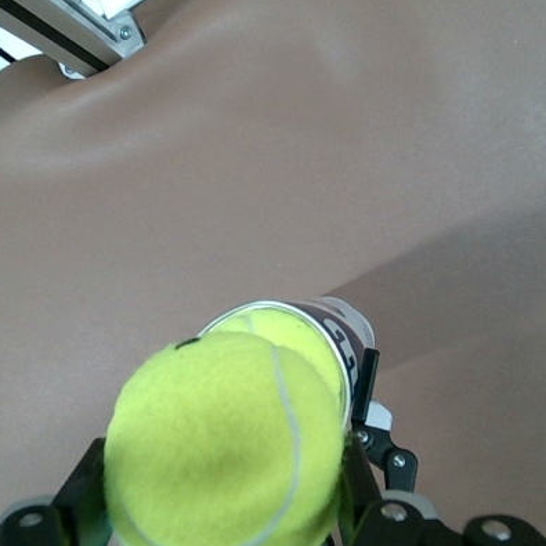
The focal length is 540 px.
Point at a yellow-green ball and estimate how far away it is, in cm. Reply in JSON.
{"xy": [226, 441], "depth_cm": 12.6}
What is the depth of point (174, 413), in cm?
13.0
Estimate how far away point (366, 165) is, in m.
0.422
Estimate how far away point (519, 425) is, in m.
0.400
